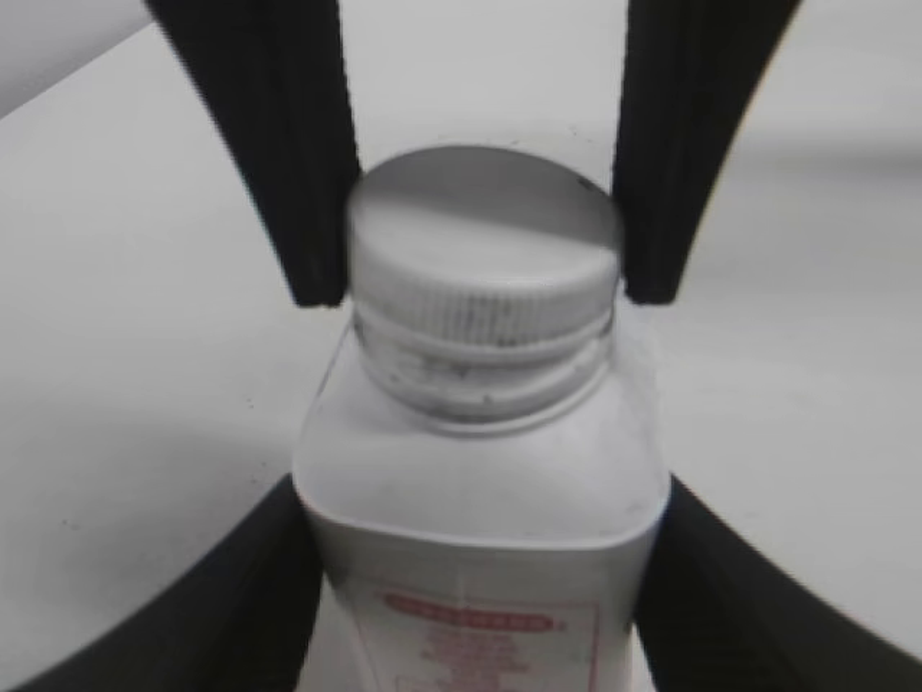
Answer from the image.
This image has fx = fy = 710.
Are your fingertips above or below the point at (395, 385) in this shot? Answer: Below
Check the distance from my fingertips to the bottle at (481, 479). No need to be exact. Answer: Around 3 centimeters
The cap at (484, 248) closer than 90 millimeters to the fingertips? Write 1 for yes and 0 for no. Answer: 1
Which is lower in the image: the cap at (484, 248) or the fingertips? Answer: The fingertips
